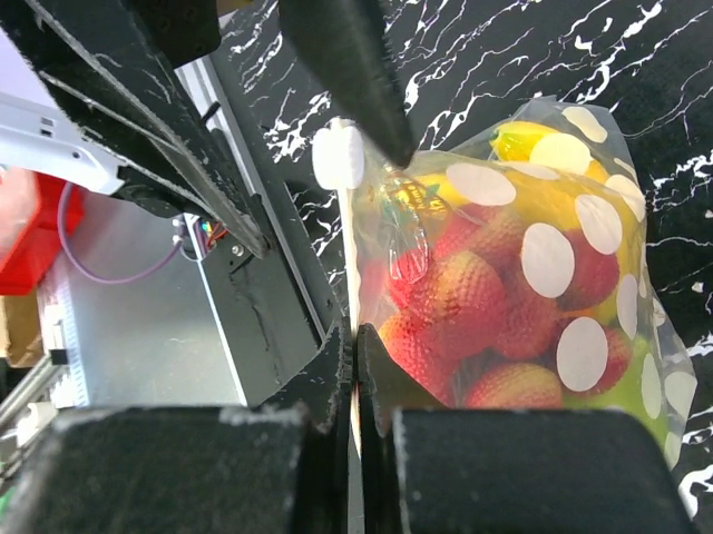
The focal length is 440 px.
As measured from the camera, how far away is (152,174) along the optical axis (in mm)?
149

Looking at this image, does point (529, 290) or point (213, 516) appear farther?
point (529, 290)

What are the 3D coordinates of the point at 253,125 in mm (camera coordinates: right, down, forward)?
(-137, -188, 555)

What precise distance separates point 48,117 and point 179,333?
30.0cm

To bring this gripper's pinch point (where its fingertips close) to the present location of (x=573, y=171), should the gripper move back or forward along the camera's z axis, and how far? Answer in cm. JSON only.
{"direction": "forward", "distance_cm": 6.1}

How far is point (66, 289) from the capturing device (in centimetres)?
79.0

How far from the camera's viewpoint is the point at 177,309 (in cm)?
59.1

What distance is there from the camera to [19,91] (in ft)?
1.19

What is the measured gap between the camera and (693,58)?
301 mm

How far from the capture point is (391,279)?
0.15m

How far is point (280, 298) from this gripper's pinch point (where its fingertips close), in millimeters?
349

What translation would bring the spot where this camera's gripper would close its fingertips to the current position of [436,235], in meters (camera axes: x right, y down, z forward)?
(0.028, -0.032, 0.004)

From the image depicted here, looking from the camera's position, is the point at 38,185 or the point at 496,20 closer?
the point at 496,20

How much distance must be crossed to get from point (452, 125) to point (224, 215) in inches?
12.53

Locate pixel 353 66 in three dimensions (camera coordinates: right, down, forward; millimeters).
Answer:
(-2, -64, 135)

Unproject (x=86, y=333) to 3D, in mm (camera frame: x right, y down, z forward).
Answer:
(-462, 103, 727)

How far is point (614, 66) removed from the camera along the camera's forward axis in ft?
1.08

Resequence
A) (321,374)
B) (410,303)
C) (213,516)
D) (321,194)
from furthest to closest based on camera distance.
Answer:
1. (321,194)
2. (410,303)
3. (321,374)
4. (213,516)

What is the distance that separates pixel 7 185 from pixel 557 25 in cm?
91.0

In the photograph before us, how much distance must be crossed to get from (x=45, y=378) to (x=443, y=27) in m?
0.84

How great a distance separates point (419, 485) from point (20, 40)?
0.15 metres

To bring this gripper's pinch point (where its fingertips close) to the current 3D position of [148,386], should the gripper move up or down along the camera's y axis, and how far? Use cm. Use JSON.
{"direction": "down", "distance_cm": 14.2}

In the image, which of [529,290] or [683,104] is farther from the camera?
[683,104]

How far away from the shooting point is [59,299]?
799mm

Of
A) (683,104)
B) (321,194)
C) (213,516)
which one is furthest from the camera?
(321,194)

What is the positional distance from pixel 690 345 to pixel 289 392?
304mm

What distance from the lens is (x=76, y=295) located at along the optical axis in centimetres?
76.4
